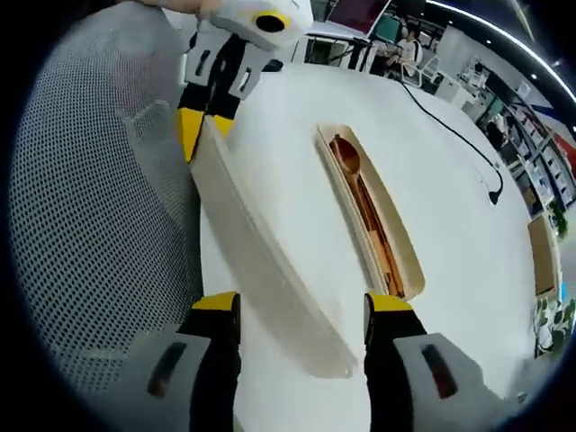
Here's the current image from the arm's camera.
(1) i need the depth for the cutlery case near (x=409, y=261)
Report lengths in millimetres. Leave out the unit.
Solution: 168
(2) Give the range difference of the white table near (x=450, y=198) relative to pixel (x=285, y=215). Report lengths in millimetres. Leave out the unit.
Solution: 59
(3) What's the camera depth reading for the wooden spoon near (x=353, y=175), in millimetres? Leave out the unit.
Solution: 212
